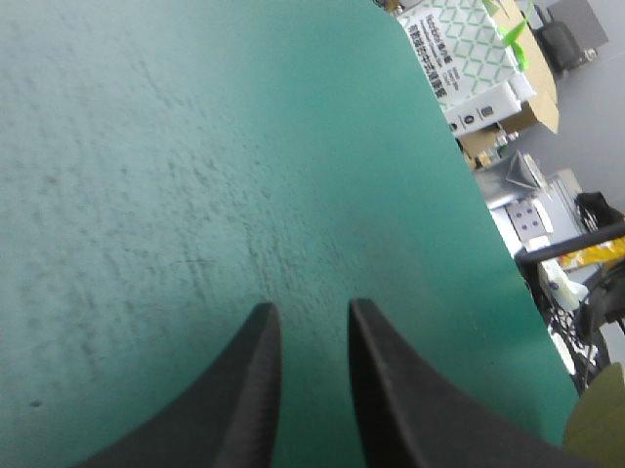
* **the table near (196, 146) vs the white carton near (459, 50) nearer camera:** table
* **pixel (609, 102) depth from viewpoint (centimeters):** 320.1
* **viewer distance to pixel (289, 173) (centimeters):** 37.8
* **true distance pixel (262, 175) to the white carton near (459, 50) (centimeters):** 94.4
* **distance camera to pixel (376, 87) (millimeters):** 637
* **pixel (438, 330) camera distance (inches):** 18.3
